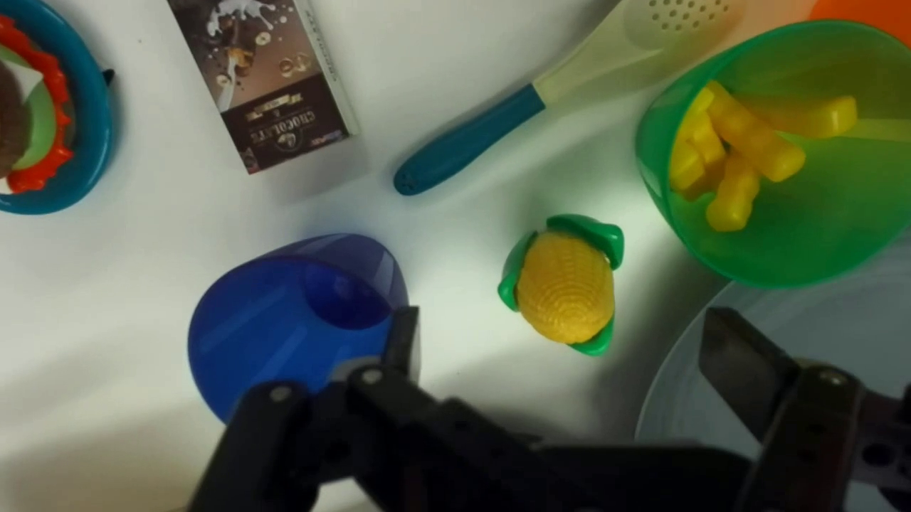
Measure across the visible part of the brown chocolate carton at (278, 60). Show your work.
Actual span ~ 4.9 cm
Opposite edges: (208, 89), (319, 44)
Span in the image = sqrt((319 - 208)**2 + (89 - 44)**2) = 120 px
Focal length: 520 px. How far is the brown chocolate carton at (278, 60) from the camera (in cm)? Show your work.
Depth = focal length * actual span / span in the image = 520 * 4.9 / 120 = 21.2 cm
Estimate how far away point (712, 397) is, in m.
0.26
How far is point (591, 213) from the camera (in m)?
0.24
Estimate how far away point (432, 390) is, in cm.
27.1
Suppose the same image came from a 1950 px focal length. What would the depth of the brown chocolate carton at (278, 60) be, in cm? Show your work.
Depth = focal length * actual span / span in the image = 1950 * 4.9 / 120 = 79.6 cm
